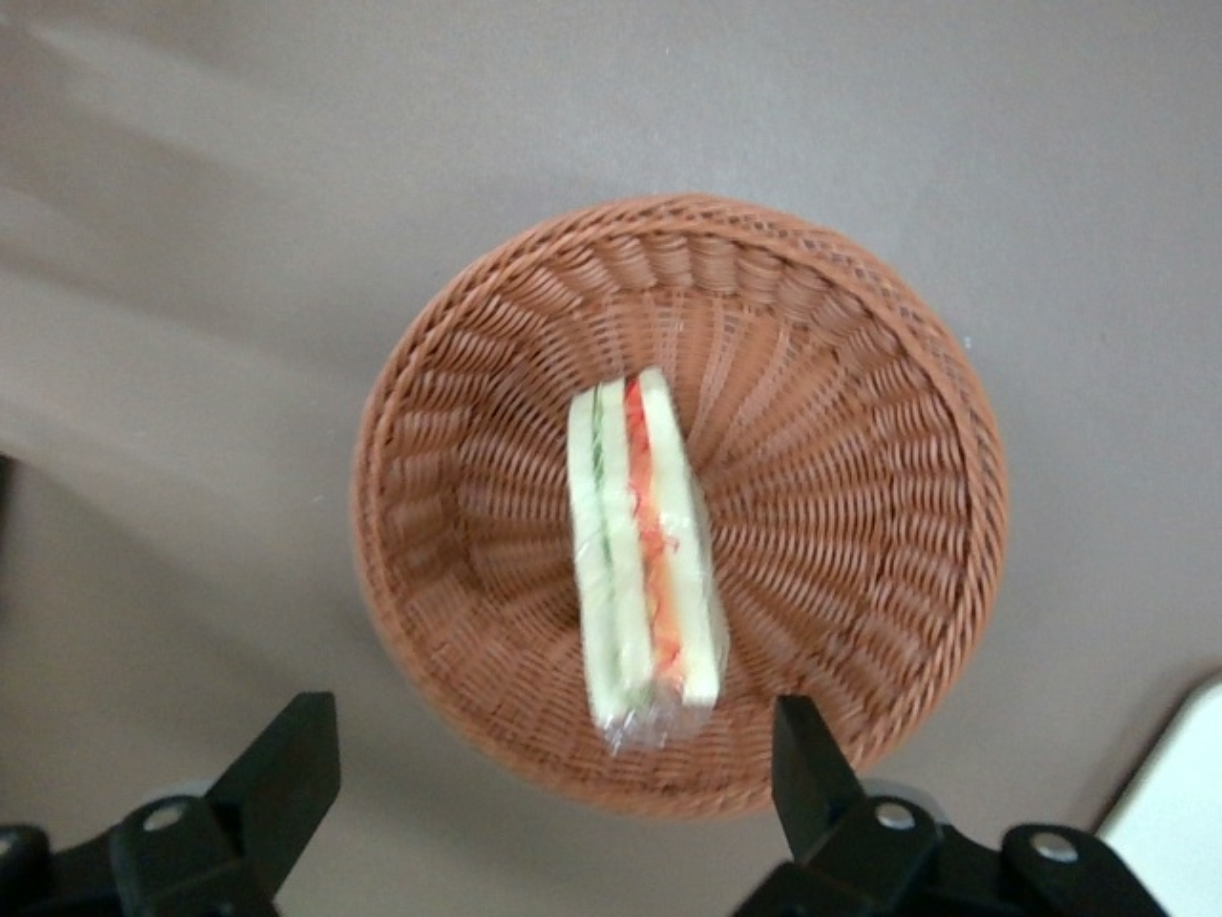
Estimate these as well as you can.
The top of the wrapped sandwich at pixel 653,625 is 12.9 cm above the tabletop.
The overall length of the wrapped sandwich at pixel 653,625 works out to 15.3 cm.
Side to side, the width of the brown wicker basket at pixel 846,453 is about 28.7 cm.
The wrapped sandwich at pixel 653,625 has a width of 5.4 cm.
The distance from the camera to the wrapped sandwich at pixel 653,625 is 27.7 cm.
